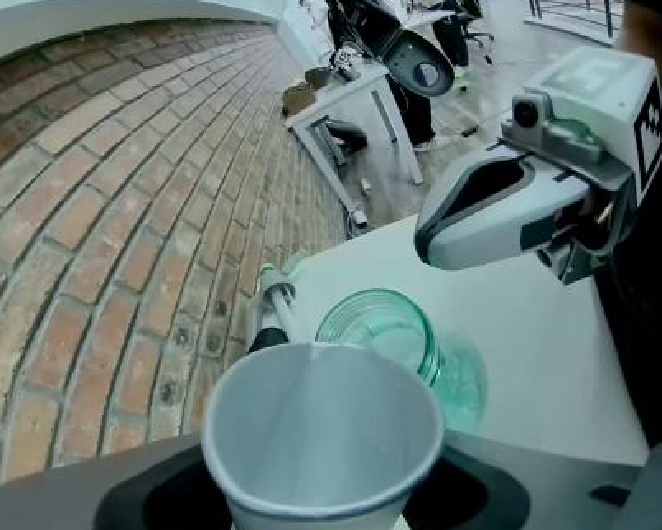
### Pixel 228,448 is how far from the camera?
Pixel 228,448 sits about 64 mm away.

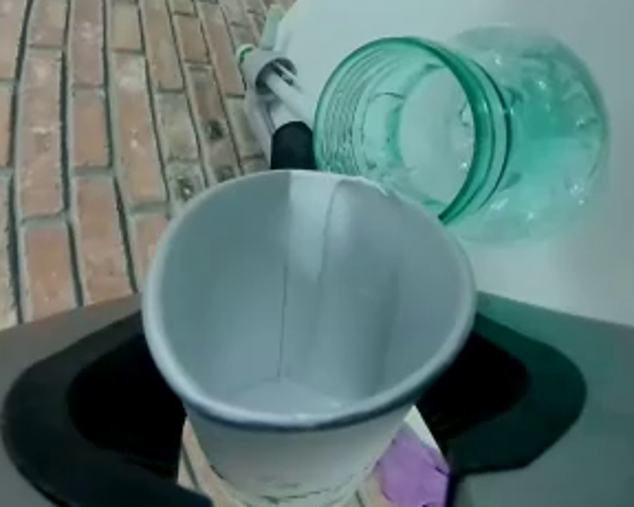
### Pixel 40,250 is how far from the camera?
Pixel 40,250 sits about 285 mm away.

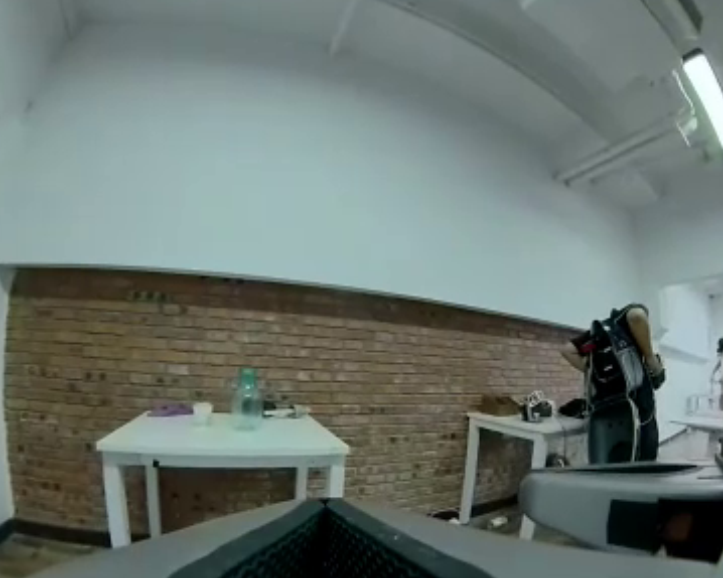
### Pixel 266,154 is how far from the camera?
Pixel 266,154 sits about 1557 mm away.

